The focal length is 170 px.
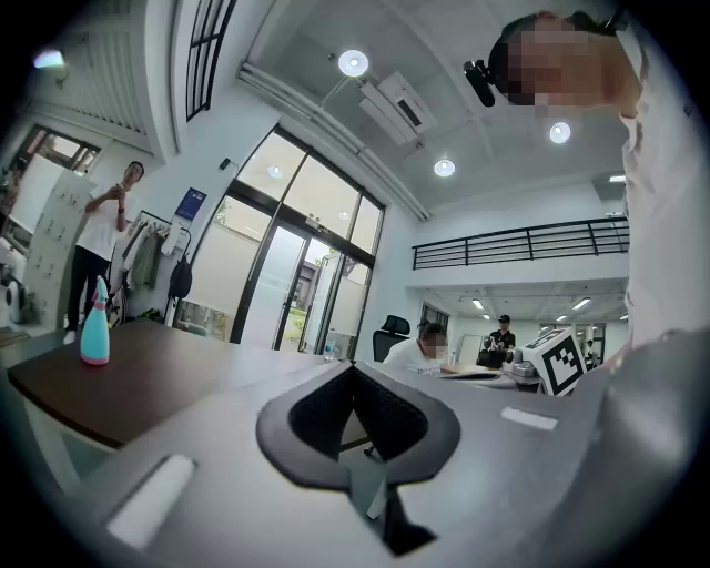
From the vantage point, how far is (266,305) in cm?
260.3

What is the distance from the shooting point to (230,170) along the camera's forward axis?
1.92 meters

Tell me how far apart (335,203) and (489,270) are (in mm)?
3763

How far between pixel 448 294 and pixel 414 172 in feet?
12.83

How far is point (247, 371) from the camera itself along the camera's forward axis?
1.735 ft

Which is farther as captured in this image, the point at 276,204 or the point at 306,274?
the point at 306,274

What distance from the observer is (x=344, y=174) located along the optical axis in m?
3.69

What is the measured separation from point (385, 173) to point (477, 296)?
4.38 m

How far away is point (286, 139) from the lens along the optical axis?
2.73 metres

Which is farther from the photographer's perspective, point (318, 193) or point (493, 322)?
point (493, 322)

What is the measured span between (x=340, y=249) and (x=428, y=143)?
11.934 feet

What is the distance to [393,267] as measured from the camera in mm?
4280

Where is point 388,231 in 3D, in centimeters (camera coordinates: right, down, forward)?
(89.2, -132.7, 425.5)

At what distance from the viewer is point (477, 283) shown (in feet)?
10.75

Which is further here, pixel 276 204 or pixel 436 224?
pixel 436 224

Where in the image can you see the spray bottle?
(94, 327)

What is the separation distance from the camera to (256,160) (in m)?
2.41

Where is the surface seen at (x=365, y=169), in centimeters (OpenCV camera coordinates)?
(26.1, -274.1, 363.3)
